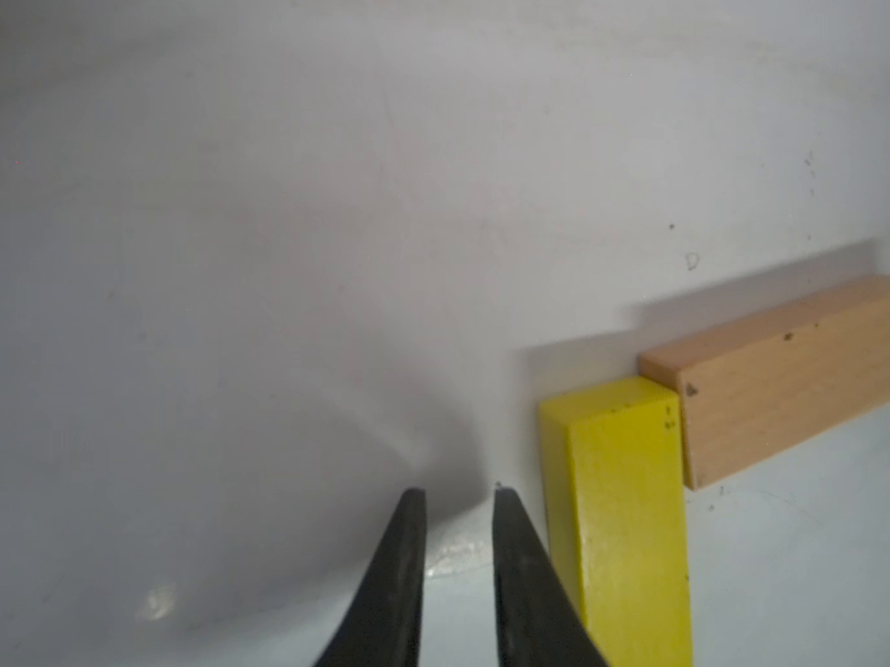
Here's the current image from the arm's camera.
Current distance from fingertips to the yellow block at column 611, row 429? Looks like 4 centimetres.
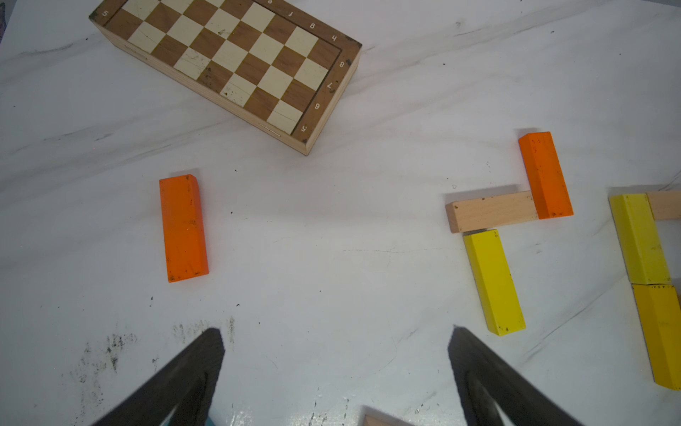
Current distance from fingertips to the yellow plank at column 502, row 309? Looks like 20 centimetres.
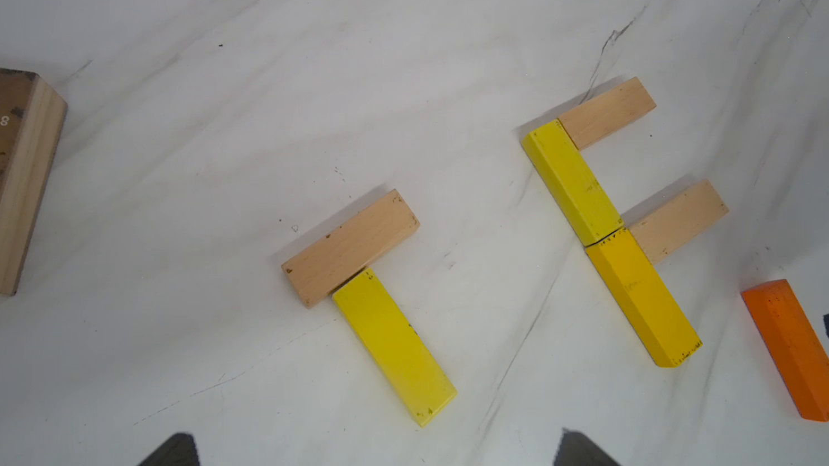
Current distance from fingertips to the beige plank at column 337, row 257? Looks like 15 centimetres.
